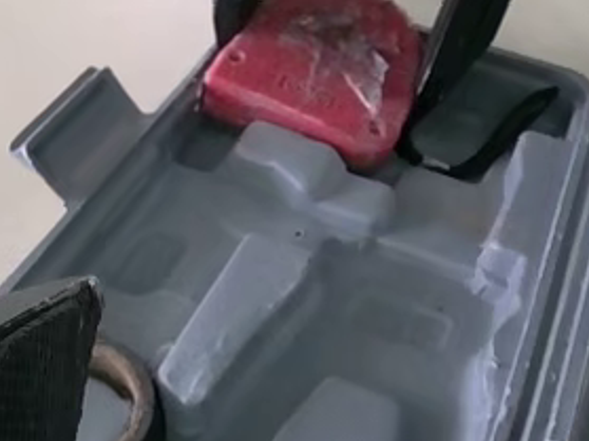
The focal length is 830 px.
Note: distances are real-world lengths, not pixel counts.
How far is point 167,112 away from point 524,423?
0.132 meters

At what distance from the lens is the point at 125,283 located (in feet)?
0.704

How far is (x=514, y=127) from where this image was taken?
0.848 feet

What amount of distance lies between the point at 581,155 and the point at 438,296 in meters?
0.061

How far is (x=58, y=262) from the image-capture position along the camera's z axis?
0.676 feet

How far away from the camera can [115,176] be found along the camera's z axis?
0.224m

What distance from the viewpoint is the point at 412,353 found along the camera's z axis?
207 mm

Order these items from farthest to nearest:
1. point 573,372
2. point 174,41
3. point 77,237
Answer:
point 174,41 > point 77,237 > point 573,372

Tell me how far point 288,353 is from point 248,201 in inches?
2.02

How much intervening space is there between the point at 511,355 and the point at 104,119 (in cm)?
12.3

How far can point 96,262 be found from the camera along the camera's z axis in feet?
0.705

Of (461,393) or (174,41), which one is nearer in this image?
(461,393)

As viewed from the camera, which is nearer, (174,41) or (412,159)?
(412,159)

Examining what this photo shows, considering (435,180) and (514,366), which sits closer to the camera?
(514,366)

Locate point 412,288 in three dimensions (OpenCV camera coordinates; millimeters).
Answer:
(31, 18, 221)

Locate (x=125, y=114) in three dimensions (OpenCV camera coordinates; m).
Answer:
(-0.047, -0.030, 0.235)

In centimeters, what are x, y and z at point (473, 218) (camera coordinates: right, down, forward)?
(5.1, -0.1, 23.6)

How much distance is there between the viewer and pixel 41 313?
84 mm

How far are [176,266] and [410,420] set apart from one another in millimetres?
73

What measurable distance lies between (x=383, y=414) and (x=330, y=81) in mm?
103

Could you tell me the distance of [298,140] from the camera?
23.9 centimetres

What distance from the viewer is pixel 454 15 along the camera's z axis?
0.235m

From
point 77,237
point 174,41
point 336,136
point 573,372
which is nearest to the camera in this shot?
point 573,372
